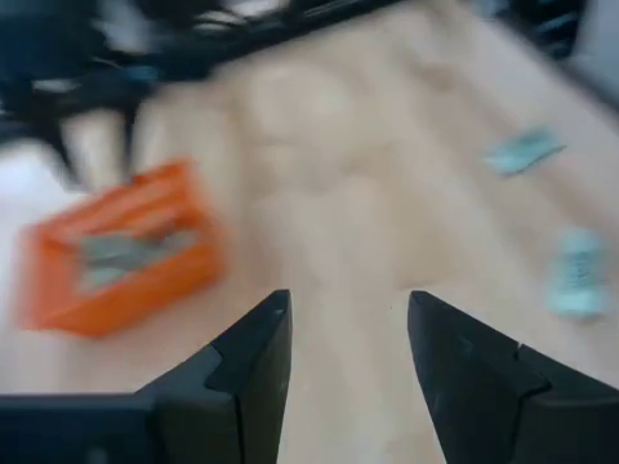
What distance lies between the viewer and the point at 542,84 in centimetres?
40.2

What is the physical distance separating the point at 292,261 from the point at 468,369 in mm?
277

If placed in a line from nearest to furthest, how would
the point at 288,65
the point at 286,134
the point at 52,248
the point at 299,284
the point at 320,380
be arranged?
the point at 320,380
the point at 299,284
the point at 52,248
the point at 286,134
the point at 288,65

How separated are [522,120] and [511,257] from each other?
6.00 inches

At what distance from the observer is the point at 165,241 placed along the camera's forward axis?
38.3cm

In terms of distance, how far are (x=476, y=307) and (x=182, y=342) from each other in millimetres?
220

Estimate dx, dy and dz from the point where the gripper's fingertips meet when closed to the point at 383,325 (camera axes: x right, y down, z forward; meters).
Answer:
(0.041, 0.046, 0.183)

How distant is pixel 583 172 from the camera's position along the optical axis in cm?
32.9

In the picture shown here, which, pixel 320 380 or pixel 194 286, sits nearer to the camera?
pixel 320 380

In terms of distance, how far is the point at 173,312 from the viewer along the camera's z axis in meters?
0.34

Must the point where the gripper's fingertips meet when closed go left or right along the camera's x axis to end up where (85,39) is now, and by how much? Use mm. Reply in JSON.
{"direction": "left", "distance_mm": 136}

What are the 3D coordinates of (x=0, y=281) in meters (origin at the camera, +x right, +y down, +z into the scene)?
(-0.311, 0.050, 0.419)

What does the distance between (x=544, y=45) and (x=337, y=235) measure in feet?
1.03

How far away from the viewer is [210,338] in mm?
320

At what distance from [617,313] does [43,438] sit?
31.2 centimetres

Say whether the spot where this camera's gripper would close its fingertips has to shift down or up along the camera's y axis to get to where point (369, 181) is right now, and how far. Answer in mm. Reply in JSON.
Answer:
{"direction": "up", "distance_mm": 66}

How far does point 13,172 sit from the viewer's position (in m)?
0.54

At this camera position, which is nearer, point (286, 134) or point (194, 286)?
point (194, 286)

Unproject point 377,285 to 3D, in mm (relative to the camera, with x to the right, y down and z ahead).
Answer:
(51, 40, 313)

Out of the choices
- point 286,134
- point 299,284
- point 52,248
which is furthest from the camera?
point 286,134

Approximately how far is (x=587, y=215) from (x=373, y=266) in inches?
6.37

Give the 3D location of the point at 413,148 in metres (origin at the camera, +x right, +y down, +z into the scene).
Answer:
(0.098, -0.078, 0.392)

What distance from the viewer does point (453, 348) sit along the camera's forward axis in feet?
0.26

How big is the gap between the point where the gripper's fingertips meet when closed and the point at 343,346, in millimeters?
191

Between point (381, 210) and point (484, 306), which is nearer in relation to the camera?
point (484, 306)

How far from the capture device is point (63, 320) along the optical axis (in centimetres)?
30.4

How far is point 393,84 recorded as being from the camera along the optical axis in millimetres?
460
